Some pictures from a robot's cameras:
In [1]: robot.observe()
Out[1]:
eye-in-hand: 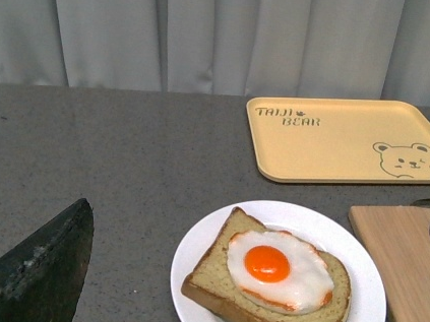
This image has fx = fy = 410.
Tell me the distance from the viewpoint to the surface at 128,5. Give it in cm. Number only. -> 65.4
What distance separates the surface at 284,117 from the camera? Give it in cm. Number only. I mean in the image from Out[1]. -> 69.1
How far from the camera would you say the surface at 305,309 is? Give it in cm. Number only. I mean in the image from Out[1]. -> 35.0
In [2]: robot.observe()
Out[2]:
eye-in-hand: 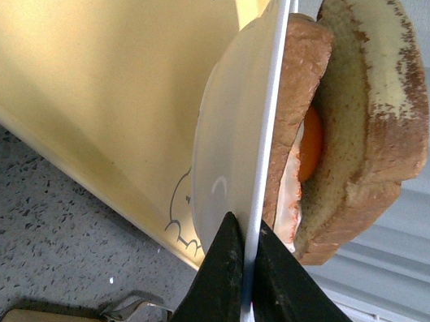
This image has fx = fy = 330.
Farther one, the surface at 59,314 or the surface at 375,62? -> surface at 59,314
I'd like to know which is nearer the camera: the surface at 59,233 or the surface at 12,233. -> surface at 12,233
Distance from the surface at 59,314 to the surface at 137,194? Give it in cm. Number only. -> 6.6
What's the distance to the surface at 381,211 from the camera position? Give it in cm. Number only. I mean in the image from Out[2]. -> 11.4
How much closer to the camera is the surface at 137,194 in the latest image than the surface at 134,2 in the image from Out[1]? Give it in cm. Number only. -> 48.0
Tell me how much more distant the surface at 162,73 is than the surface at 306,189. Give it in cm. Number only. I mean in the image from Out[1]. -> 19.9
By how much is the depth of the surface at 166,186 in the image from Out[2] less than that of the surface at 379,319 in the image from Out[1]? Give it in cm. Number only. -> 15.9
